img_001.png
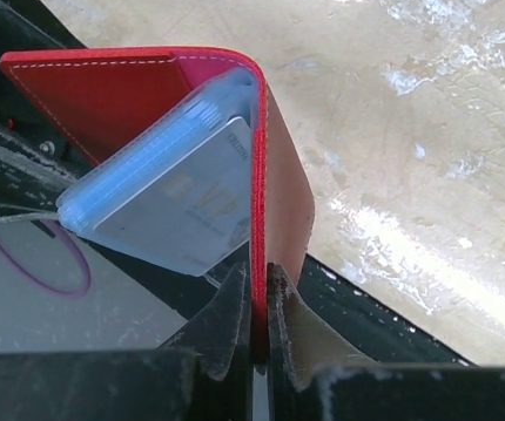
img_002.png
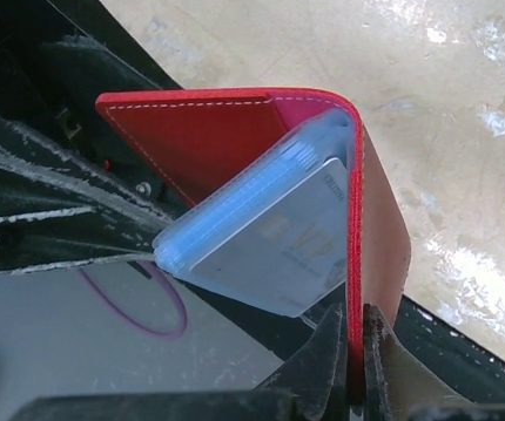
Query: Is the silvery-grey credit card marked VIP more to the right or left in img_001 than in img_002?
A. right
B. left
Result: B
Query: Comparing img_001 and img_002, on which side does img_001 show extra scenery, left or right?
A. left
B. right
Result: B
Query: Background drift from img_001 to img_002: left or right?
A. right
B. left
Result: A
